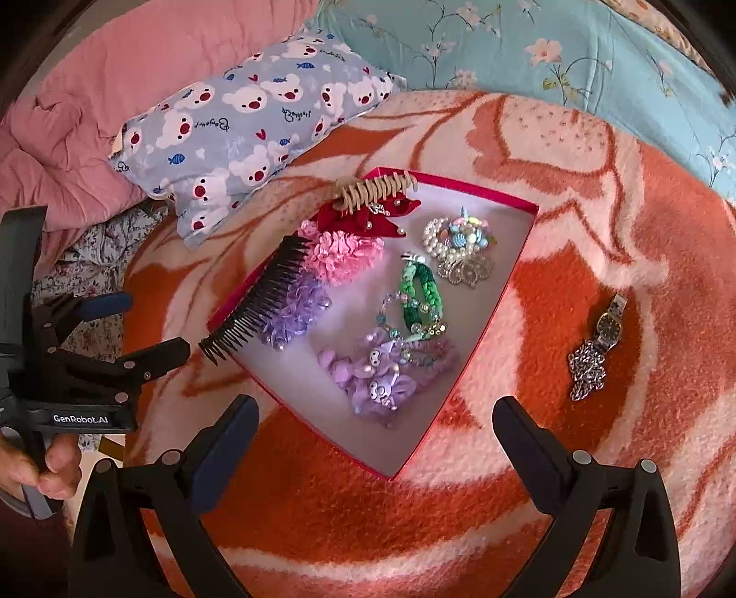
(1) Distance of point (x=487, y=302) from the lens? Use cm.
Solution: 22.4 centimeters
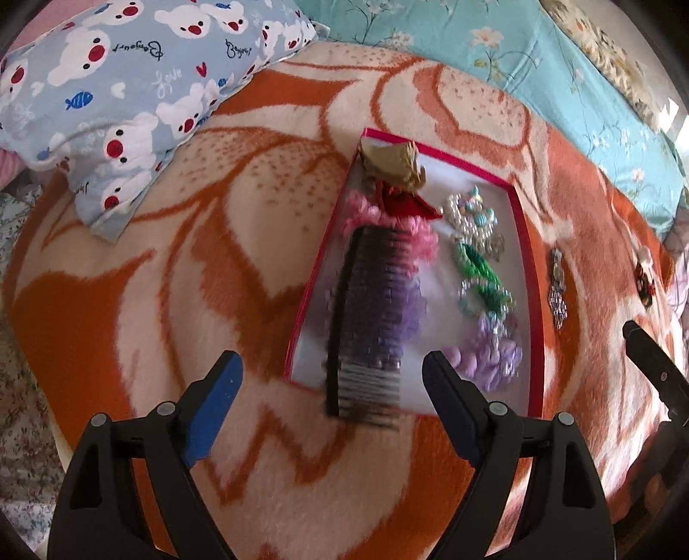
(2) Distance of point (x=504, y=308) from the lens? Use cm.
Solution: 20.0 centimeters
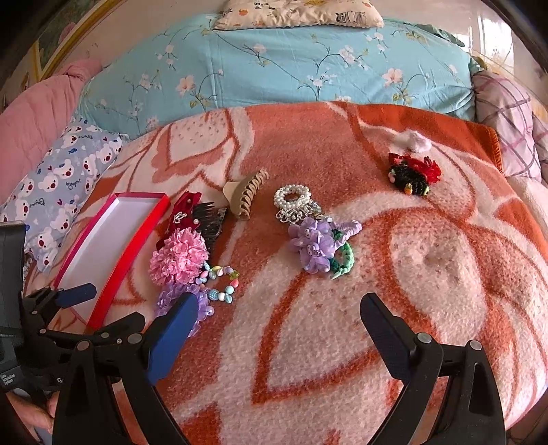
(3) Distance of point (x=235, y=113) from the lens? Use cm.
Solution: 46.9 centimeters
